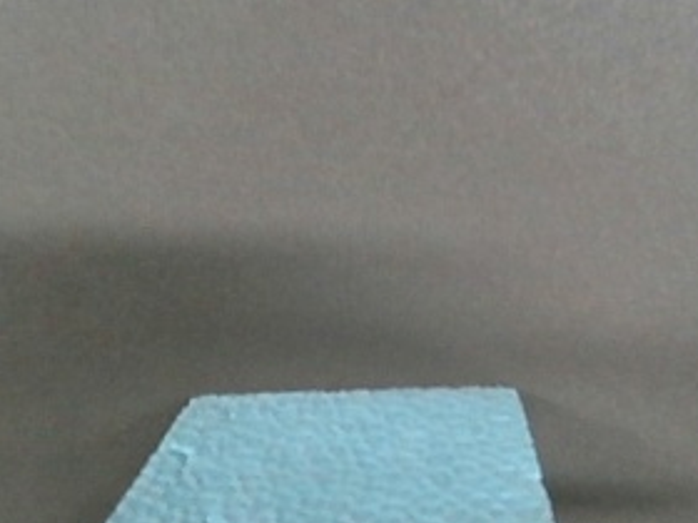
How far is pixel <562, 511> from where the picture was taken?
It's roughly 179mm from the lens.

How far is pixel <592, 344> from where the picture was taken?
It's roughly 173mm from the lens.

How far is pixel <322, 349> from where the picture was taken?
It's roughly 176mm from the lens.

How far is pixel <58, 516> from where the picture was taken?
It's roughly 184mm from the lens.

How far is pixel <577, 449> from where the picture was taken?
It's roughly 177mm from the lens.

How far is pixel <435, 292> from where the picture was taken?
It's roughly 173mm from the lens.

